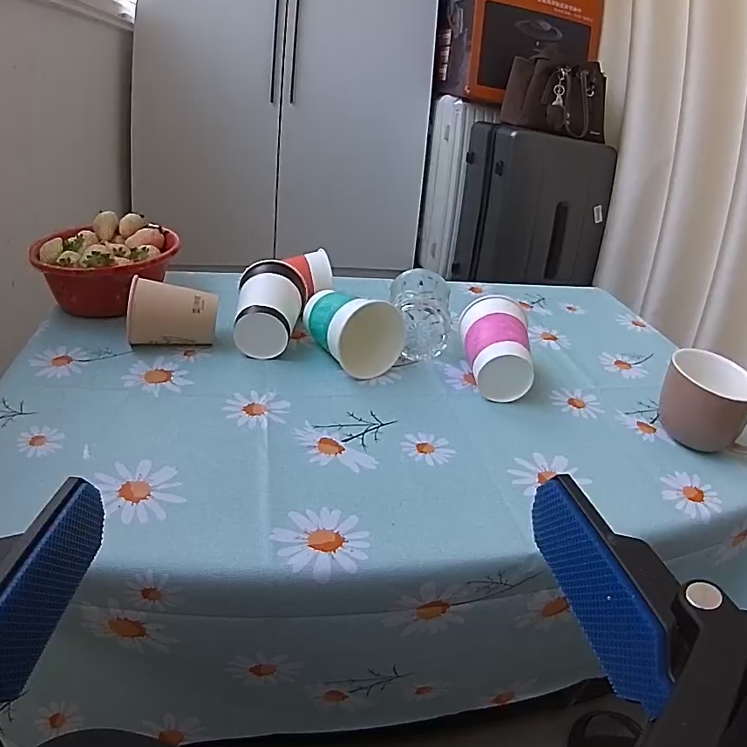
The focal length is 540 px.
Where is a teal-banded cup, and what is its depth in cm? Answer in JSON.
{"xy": [360, 329], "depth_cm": 48.6}
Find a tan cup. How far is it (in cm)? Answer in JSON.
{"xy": [709, 401], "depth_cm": 37.4}
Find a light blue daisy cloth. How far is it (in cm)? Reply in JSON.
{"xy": [321, 554], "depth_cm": 30.5}
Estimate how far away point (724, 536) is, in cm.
33.5
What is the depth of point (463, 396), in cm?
48.5
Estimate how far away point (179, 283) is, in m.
0.687
